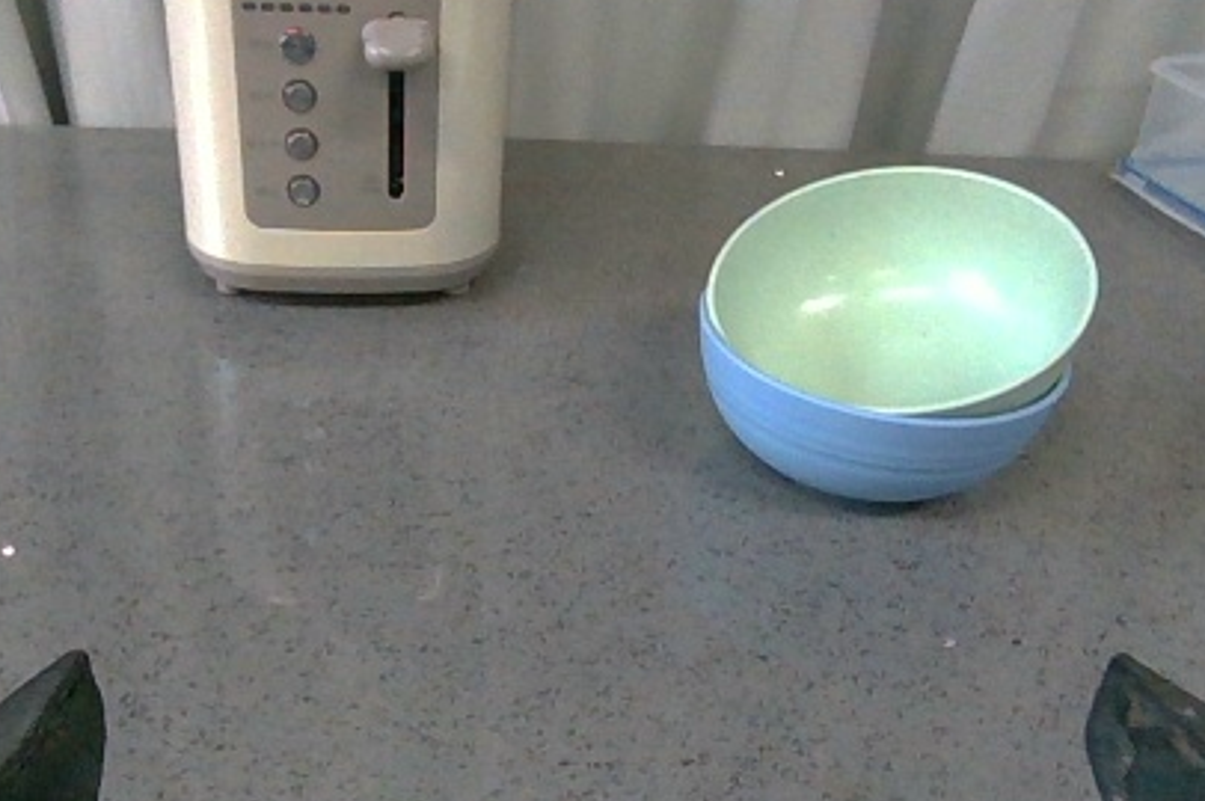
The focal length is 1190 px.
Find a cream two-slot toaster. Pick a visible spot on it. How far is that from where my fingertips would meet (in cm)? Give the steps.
Where the fingertips would meet: at (577, 697), depth ≈ 10.2 cm
Cream two-slot toaster: at (333, 66), depth ≈ 48.7 cm
Ahead = object depth − fingertip depth = 48.7 − 10.2 = 38.5 cm
Right of the fingertips ≈ -6.7 cm
Down from the fingertips ≈ -17.8 cm
Straight-line distance = √(ahead² + right² + down²) = √(38.5² + (-6.7)² + (-17.8)²) = 42.9 cm
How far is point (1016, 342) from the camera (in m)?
0.438
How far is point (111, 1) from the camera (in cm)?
71.7
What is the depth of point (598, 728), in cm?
34.2
